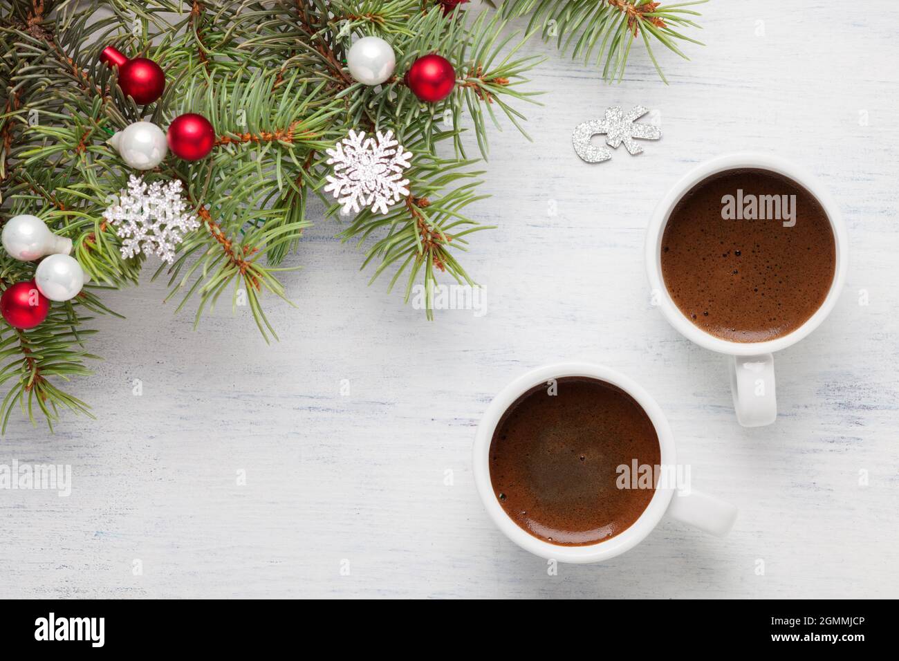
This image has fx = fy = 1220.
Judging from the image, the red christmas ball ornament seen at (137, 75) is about 24 millimetres long.
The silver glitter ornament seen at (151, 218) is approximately 30 millimetres in width.
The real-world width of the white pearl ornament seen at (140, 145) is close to 16 millimetres.
